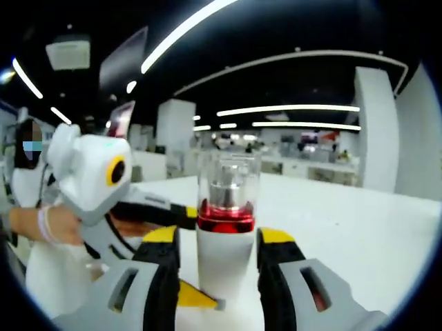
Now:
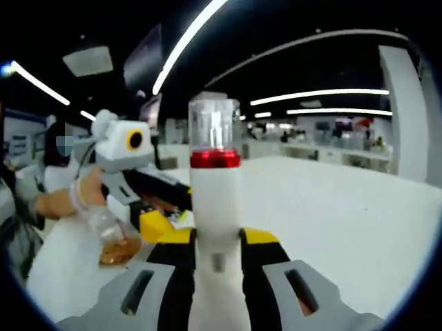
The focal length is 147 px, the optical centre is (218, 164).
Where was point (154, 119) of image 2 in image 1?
[124, 127]
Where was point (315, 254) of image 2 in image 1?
hidden
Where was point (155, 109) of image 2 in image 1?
[126, 116]
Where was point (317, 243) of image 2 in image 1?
hidden
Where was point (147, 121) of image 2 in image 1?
[117, 128]
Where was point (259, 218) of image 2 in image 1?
hidden
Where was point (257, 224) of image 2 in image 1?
hidden
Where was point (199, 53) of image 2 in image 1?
[175, 60]
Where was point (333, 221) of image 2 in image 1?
[307, 236]
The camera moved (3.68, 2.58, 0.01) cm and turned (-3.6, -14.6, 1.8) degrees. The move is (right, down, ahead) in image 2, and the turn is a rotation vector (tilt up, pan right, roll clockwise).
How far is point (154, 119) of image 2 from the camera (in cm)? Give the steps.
Same point in image 1: (124, 127)
Lens distortion: too large to triangulate
Depth ≈ 78.3 cm
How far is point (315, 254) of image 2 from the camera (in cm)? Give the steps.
Same point in image 1: hidden, so can't triangulate
Depth ≈ 13.8 cm
